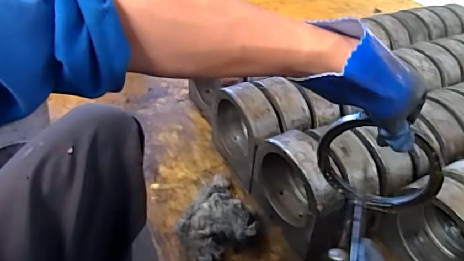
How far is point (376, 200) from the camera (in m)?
0.51
